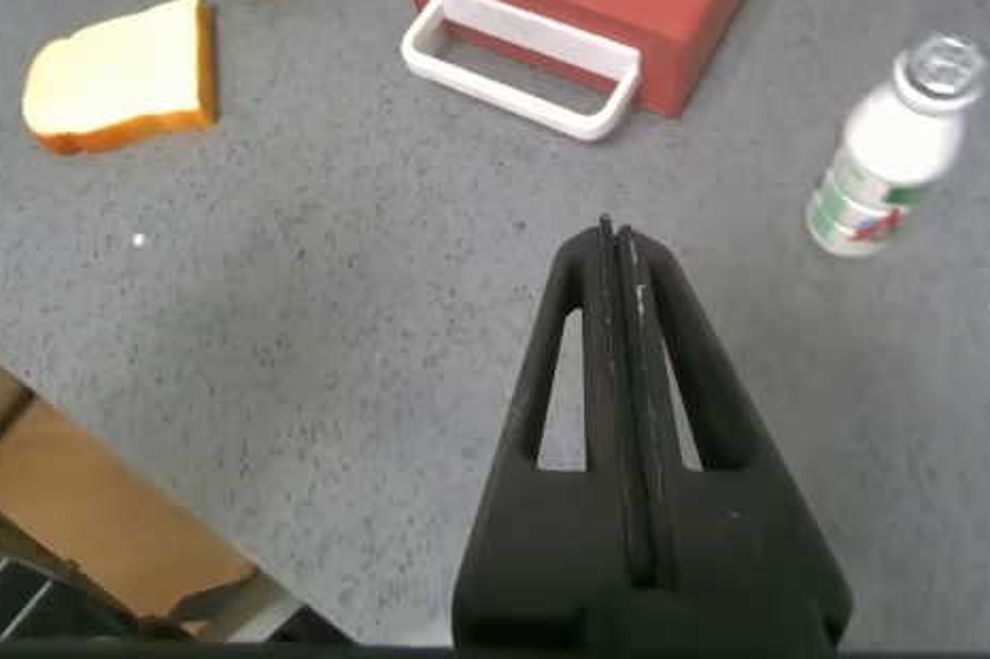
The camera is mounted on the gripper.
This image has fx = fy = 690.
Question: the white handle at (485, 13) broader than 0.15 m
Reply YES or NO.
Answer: NO

